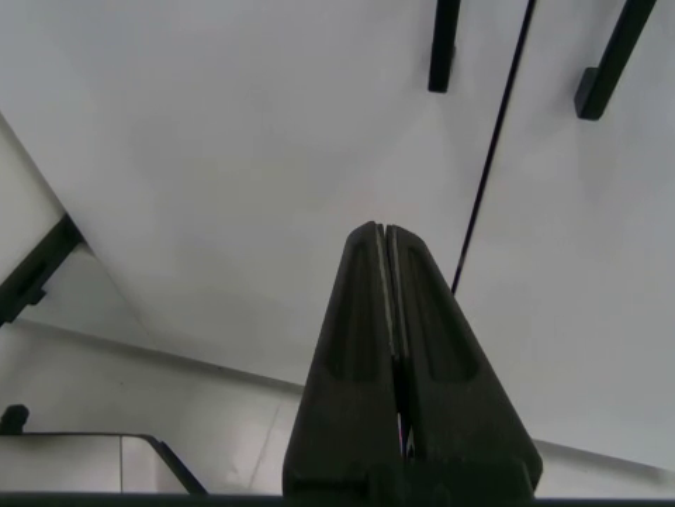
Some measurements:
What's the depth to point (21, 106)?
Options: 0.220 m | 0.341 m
0.341 m
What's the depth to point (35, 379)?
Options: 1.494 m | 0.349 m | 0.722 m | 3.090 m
0.722 m
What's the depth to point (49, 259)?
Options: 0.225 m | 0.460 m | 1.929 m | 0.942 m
0.460 m
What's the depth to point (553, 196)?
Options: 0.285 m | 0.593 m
0.285 m
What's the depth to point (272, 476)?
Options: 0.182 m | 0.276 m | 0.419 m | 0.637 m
0.637 m
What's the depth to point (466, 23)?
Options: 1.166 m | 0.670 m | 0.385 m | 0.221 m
0.221 m
